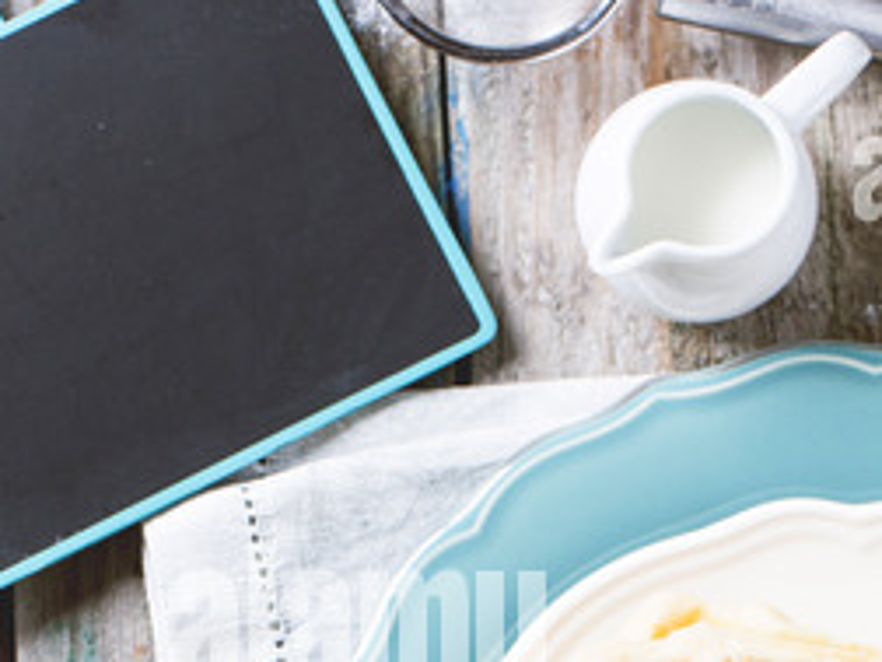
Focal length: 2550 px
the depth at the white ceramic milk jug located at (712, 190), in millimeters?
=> 641
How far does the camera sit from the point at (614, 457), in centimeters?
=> 64.1
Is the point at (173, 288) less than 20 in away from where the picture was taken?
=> no
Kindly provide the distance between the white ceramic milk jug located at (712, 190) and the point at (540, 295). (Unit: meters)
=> 0.057
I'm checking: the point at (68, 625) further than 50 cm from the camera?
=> yes
